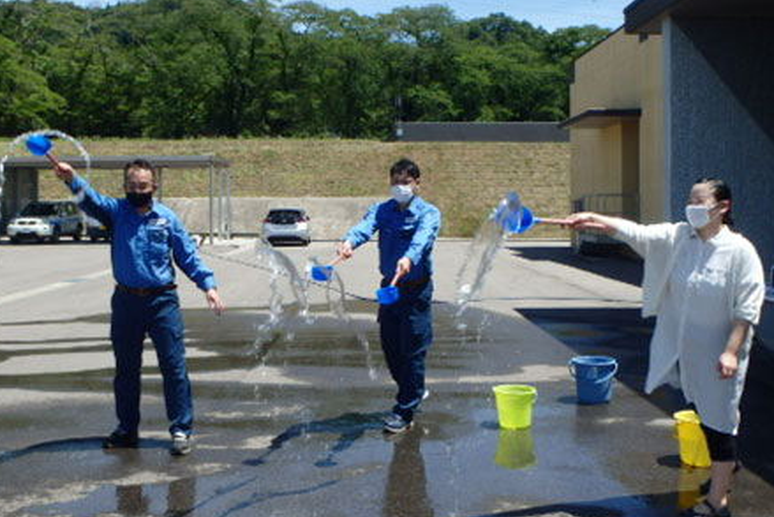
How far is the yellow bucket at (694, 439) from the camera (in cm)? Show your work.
Opposite edges: (683, 410), (697, 468)
Physical size: about 39.4 cm
Size in pixels = sqrt((697 - 683)^2 + (468 - 410)^2) = 60 px
Focal length: about 960 px
Depth = focal length * physical size / size in pixels = 960 * 39.4 / 60 = 630.4 cm
